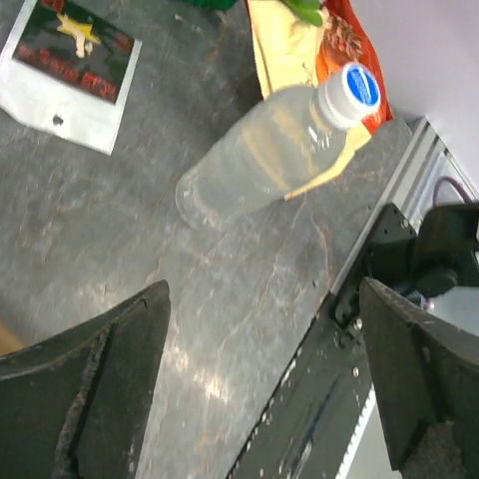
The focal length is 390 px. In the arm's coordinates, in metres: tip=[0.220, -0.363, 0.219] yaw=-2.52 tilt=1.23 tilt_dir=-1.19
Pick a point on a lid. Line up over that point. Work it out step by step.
Lid: pixel (348, 97)
Spot straight below the gripper: (123, 326)
Offset right in the image ≈ 0.054 m
Offset up in the image ≈ 0.109 m
Image right, in the arm's axes = (cos(yaw), sin(yaw)) = (cos(-2.52), sin(-2.52)) = (-0.813, -0.582)
Image up, in the arm's axes = (-sin(yaw), cos(yaw)) = (0.582, -0.813)
Move = offset right * image right + offset up * image up = 0.054 * (-0.813, -0.582) + 0.109 * (0.582, -0.813) = (0.020, -0.120) m
New position = tip + move = (0.220, -0.363) + (0.020, -0.120) = (0.240, -0.483) m
Distance to move = sqrt(0.020^2 + (-0.120)^2) = 0.122 m
Lined up before moving (within 0.02 m)? 0.122 >= 0.02, so no
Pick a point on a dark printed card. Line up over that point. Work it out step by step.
Dark printed card: pixel (67, 42)
Spot straight below the gripper: (123, 326)
Offset right in the image ≈ -0.074 m
Offset up in the image ≈ 0.232 m
Image right, in the arm's axes = (cos(yaw), sin(yaw)) = (cos(-2.52), sin(-2.52)) = (-0.813, -0.582)
Image up, in the arm's axes = (-sin(yaw), cos(yaw)) = (0.582, -0.813)
Move = offset right * image right + offset up * image up = -0.074 * (-0.813, -0.582) + 0.232 * (0.582, -0.813) = (0.195, -0.146) m
New position = tip + move = (0.220, -0.363) + (0.195, -0.146) = (0.415, -0.509) m
Distance to move = sqrt(0.195^2 + (-0.146)^2) = 0.244 m
Lined up before moving (within 0.02 m)? 0.244 >= 0.02, so no
